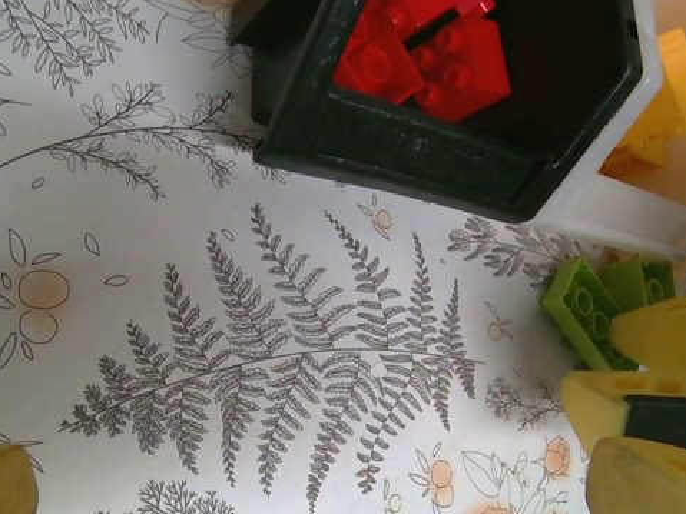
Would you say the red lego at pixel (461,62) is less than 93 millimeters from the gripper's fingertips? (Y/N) N
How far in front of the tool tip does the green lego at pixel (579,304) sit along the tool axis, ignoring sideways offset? The approach-axis offset between the TCP and the green lego at pixel (579,304) is 161 millimeters.
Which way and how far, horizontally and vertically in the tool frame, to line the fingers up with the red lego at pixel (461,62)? To center the red lego at pixel (461,62) on the tool axis, the gripper moves 59 millimeters to the right and 48 millimeters up.
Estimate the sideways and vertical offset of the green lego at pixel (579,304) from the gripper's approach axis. To center the green lego at pixel (579,304) on the tool axis, the gripper moves 131 millimeters to the right and 61 millimeters down.
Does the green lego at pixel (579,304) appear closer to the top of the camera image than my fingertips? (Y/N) Y.
